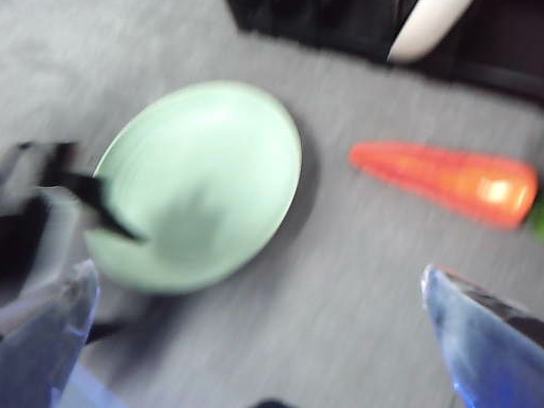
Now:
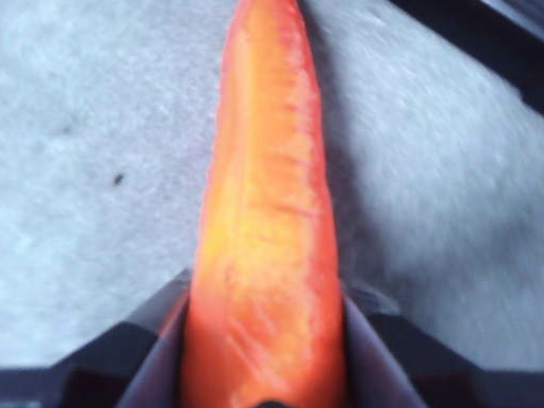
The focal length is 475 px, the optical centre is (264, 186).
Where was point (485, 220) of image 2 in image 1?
[539, 157]
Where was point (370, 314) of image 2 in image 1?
on the gripper
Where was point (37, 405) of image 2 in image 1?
on the gripper
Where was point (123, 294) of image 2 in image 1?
[404, 215]
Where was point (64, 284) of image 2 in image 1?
[381, 217]
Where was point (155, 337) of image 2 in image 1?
on the gripper
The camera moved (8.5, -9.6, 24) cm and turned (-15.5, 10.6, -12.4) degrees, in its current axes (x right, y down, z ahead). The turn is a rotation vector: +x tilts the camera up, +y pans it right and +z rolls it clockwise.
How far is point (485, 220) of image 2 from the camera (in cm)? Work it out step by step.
Same point in image 1: (539, 157)
Lens distortion: small
Without the rotation = (539, 157) rotated by (15.5, -10.6, 12.4) degrees = (453, 81)
Parallax in y = 81 − 220 = -139 px
Pixels from centre = 81 − 186 = -105 px
Depth = (focal length × move down − pixels from centre × move ahead) ÷ parallax = (475 × (-9.6) − (-105) × 24) ÷ (-139) = (-4560 − (-2520)) ÷ (-139) = -2040 ÷ (-139) = 14.7 cm
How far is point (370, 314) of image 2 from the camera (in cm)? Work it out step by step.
Same point in image 1: it moves with the camera, so can't triangulate
Depth ≈ 10.2 cm
